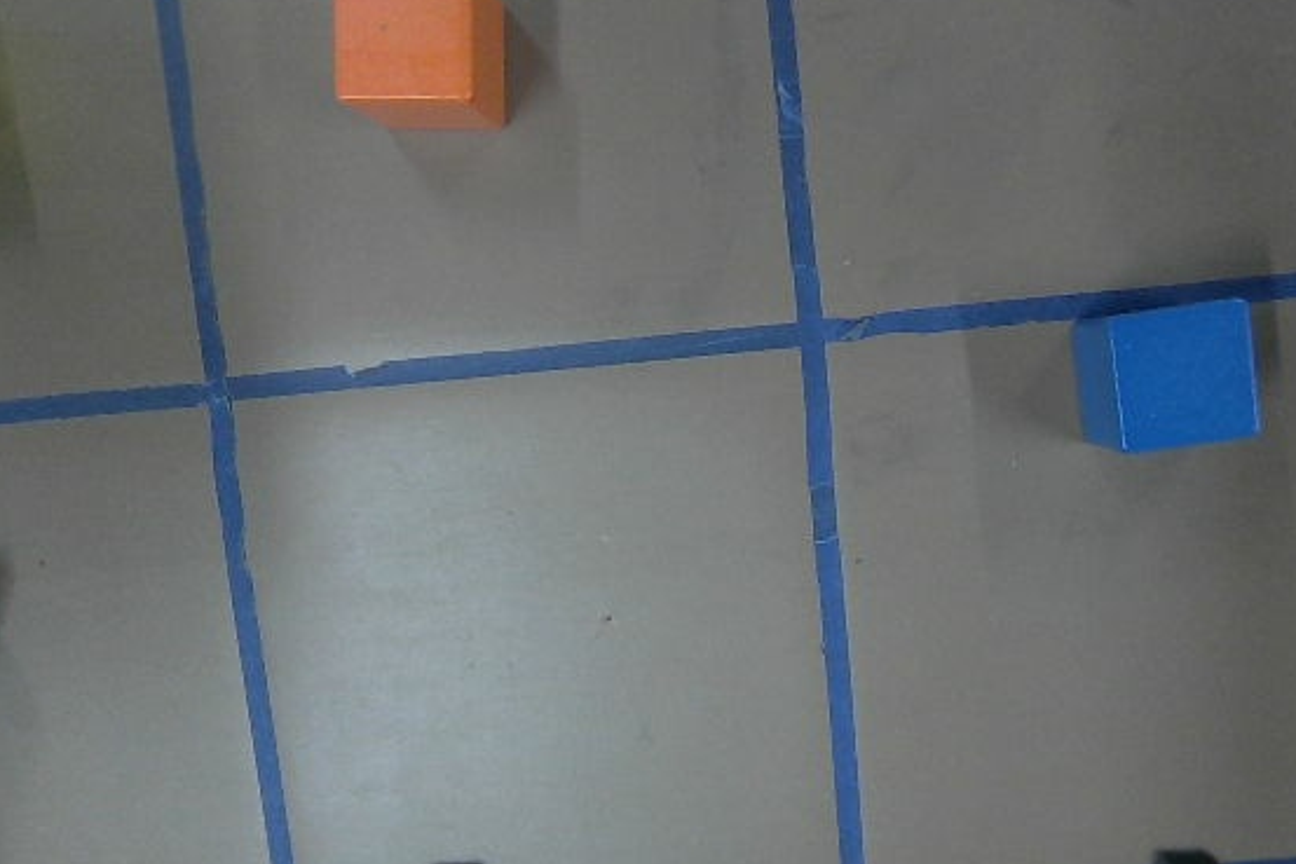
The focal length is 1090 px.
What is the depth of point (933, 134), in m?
0.42
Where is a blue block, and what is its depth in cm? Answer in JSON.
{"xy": [1165, 378], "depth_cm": 38.4}
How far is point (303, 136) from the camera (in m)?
0.44
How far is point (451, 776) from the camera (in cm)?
46.5
